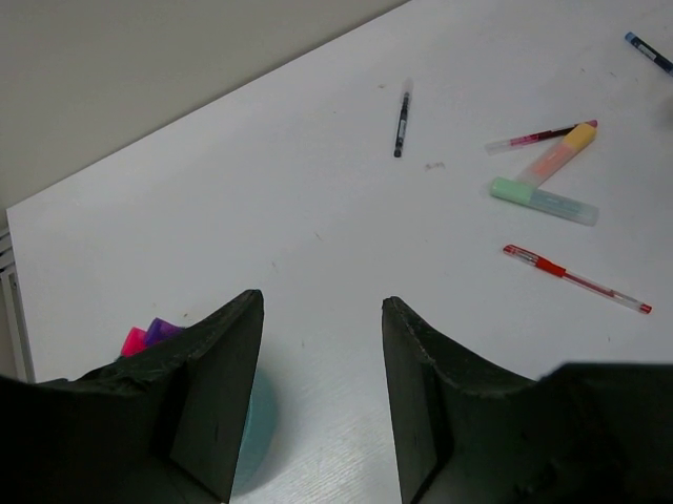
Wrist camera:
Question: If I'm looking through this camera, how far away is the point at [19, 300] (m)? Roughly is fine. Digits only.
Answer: 0.55

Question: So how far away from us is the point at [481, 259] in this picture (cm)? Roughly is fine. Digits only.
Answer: 46

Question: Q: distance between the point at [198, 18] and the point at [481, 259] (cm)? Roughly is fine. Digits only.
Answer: 48

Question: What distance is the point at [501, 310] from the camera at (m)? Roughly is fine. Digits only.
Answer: 0.43

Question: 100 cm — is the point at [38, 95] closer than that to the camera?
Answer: Yes

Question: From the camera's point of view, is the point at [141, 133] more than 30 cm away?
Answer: Yes

